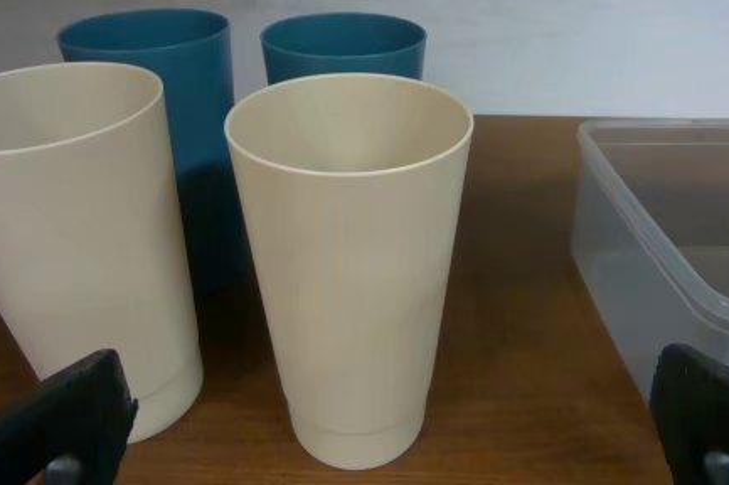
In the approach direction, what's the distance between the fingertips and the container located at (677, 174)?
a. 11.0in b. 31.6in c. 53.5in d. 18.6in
a
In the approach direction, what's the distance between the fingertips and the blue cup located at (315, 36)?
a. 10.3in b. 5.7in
a
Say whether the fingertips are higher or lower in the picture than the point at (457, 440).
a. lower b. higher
b
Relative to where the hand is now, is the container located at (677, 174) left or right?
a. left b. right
b
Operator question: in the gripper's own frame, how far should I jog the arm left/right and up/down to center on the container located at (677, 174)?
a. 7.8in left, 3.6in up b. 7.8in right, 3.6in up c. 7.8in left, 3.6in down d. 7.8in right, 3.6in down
d
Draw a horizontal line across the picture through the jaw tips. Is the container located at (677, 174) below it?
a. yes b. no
b
